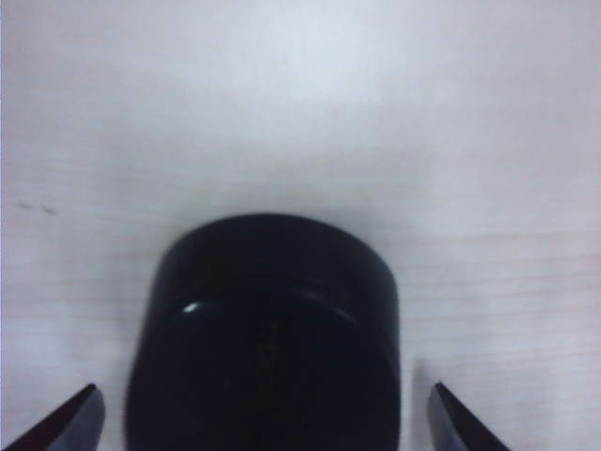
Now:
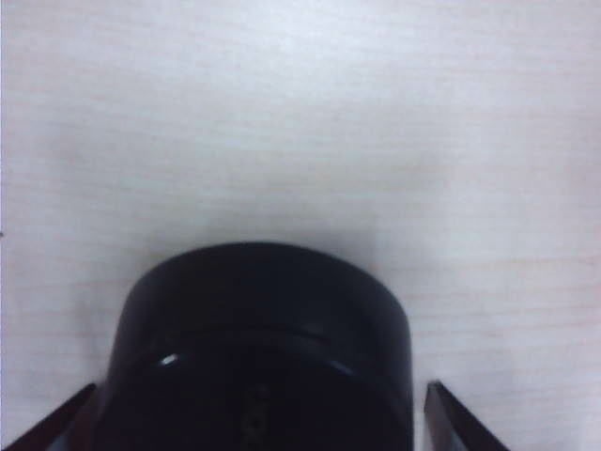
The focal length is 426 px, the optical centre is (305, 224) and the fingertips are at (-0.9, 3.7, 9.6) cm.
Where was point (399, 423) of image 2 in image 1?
[387, 365]
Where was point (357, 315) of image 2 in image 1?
[352, 272]
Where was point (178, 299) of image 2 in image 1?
[206, 257]
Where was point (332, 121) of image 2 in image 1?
[332, 117]
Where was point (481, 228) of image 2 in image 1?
[460, 208]
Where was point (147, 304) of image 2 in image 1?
[179, 263]
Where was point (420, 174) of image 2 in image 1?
[407, 161]
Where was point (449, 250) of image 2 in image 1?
[433, 226]
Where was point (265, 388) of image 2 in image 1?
[276, 327]
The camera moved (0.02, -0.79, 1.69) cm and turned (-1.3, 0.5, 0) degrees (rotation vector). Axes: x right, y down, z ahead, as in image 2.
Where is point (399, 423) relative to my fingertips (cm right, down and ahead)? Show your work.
Same point in image 1: (387, 365)
Lens distortion: small
Without the rotation = (387, 365) rotated by (1.3, -0.5, 0) degrees = (383, 354)
Disparity in y = 354 - 423 = -69 px
Pixels from centre = 354 - 224 = 130 px
Depth = (focal length * move down - pixels from centre * move ahead) / disparity = (426 * (-0.79) - 130 * 1.69) / (-69) = (-336.54 - 219.7) / (-69) = -556.24 / (-69) = 8.1 cm
Right of the camera = (x - centre x) * depth / focal length = (399 - 305) * 8.1 / 426 = 1.8 cm
Down from the camera = (y - centre y) * depth / focal length = (423 - 224) * 8.1 / 426 = 3.8 cm
From the fingertips = (right, down, depth) - fingertips = (1.8, 3.8, 8.1) - (-0.9, 3.7, 9.6) = (2.7, 0.1, -1.5) cm
Would the fingertips close on that exact spot? maybe
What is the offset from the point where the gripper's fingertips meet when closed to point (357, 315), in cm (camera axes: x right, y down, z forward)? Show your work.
Same point in image 1: (352, 272)
Lens distortion: small
Without the rotation = (352, 272) rotated by (1.3, -0.5, 0) degrees = (348, 262)
Disparity in y = 262 - 315 = -53 px
Pixels from centre = 262 - 224 = 38 px
Depth = (focal length * move down - pixels from centre * move ahead) / disparity = (426 * (-0.79) - 38 * 1.69) / (-53) = (-336.54 - 64.22) / (-53) = -400.76 / (-53) = 7.6 cm
Right of the camera = (x - centre x) * depth / focal length = (357 - 305) * 7.6 / 426 = 0.9 cm
Down from the camera = (y - centre y) * depth / focal length = (315 - 224) * 7.6 / 426 = 1.6 cm
From the fingertips = (right, down, depth) - fingertips = (0.9, 1.6, 7.6) - (-0.9, 3.7, 9.6) = (1.8, -2.1, -2.0) cm
Would the fingertips close on that exact spot? no
